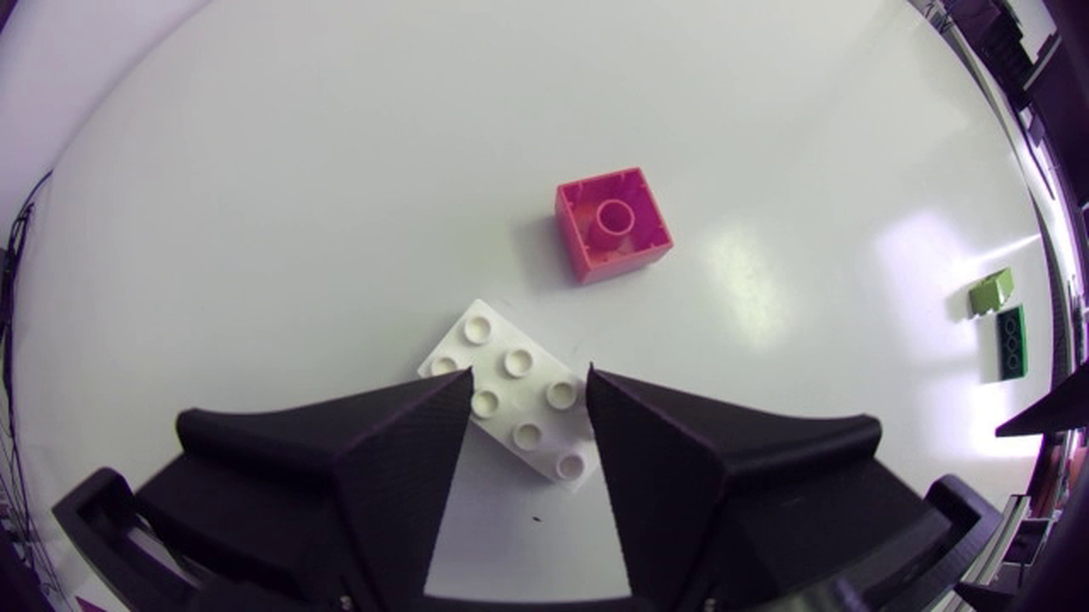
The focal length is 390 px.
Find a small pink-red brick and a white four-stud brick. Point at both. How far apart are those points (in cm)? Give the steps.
Small pink-red brick: pixel (611, 225), depth ~ 13.0 cm
White four-stud brick: pixel (514, 390), depth ~ 11.7 cm
Offset in the image plane ~ 6.2 cm
Depth offset = 13.0 - 11.7 = 1.3 cm
Straight-line distance = sqrt(offset in the image plane**2 + depth offset**2) = sqrt(6.2**2 + 1.3**2) = 6.3 cm
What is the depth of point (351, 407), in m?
0.065
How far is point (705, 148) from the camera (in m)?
0.153
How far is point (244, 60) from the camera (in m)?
0.174
